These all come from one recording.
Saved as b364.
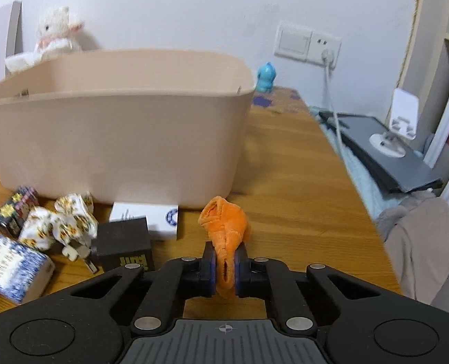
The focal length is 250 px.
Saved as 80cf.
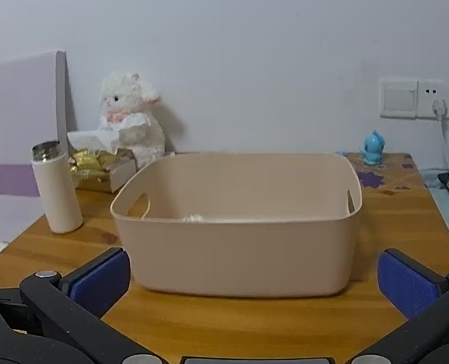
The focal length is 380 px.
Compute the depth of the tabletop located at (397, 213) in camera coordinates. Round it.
It's about 60 centimeters away.
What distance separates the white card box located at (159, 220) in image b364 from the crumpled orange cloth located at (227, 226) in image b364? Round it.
Estimated: 10 centimeters.
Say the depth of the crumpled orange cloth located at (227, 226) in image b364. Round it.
The camera is 13 centimeters from the crumpled orange cloth located at (227, 226) in image b364.
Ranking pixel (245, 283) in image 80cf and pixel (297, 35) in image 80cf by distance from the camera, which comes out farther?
Pixel (297, 35) in image 80cf is more distant.
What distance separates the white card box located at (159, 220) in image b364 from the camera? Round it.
Around 21 centimeters.
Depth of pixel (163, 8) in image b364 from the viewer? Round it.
The depth is 53 centimeters.
